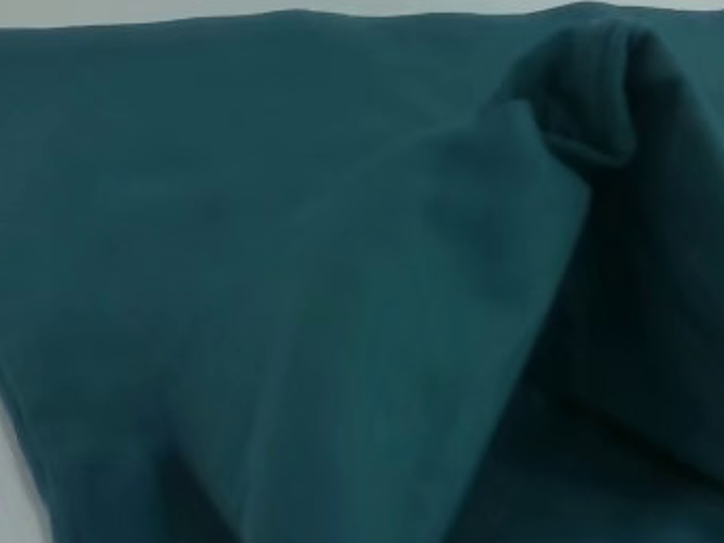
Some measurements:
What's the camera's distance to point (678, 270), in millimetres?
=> 300
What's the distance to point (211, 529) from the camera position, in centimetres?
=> 28.2
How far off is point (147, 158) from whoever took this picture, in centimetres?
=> 41.6
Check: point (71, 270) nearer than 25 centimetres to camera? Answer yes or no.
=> No
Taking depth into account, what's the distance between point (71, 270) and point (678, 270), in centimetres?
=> 16.2
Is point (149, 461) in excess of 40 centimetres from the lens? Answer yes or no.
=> No
